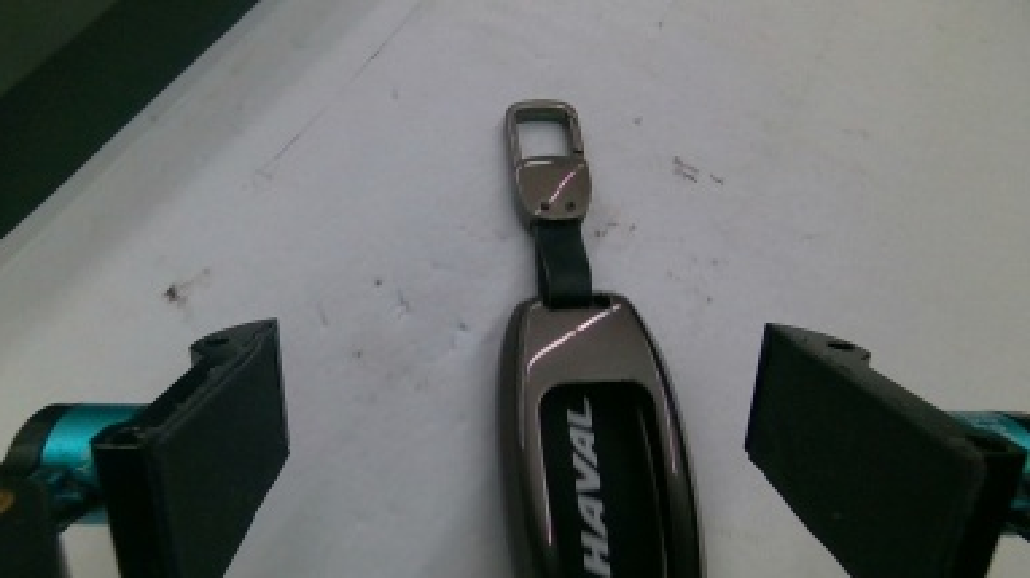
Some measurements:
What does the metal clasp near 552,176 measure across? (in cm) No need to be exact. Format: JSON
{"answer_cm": 2}

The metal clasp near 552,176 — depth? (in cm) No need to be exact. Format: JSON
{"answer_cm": 16}

